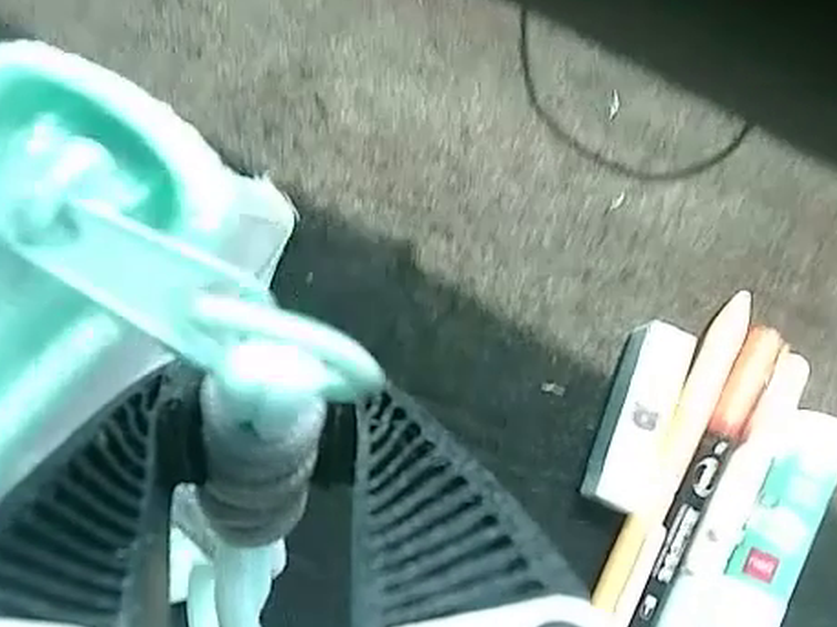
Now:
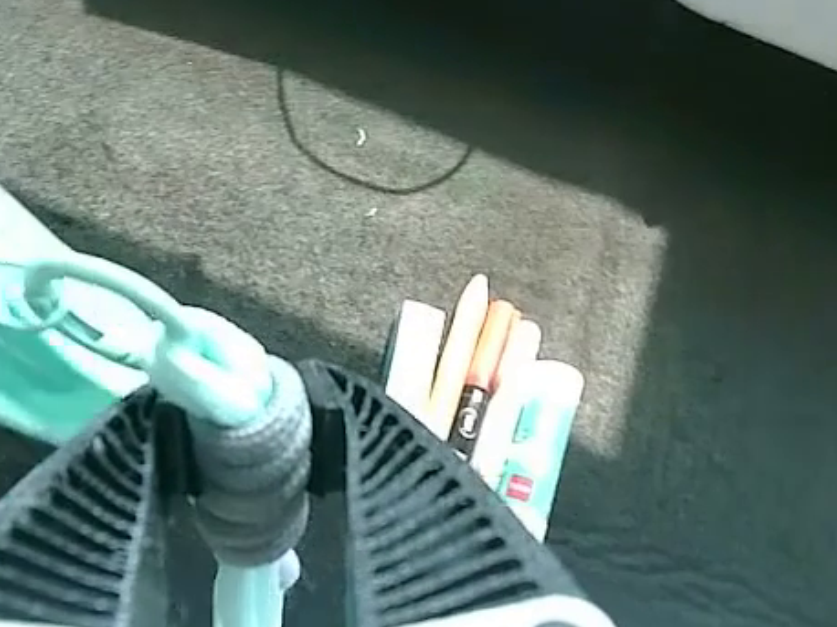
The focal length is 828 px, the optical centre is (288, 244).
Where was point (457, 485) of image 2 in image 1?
on the gripper
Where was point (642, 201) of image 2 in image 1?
out of view
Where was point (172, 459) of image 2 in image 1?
on the gripper
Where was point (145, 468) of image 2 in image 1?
on the gripper
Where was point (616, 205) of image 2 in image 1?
out of view
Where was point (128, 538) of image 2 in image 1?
on the gripper
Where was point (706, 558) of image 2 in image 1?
out of view
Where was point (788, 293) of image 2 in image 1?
out of view
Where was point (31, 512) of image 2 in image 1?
on the gripper
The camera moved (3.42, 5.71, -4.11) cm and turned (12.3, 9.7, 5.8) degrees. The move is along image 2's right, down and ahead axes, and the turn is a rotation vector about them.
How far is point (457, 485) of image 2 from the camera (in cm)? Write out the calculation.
Match in image 1: it moves with the camera, so can't triangulate
Depth ≈ 10.1 cm
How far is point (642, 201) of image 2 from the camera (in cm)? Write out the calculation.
Match in image 1: out of view, so can't triangulate
Depth ≈ 39.1 cm
